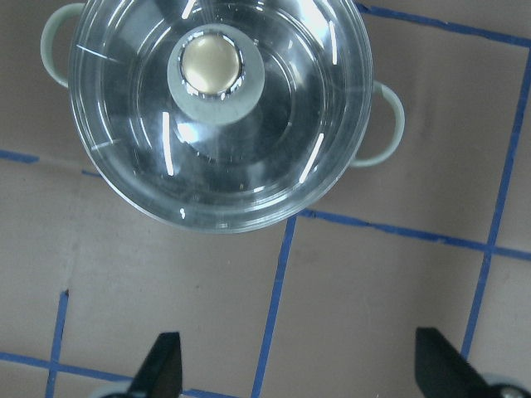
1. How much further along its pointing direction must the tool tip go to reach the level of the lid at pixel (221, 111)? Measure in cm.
~13 cm
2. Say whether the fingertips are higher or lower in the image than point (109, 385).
higher
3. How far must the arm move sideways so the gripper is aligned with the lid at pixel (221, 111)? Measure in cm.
left 4 cm
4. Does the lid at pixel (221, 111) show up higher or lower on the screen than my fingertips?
higher
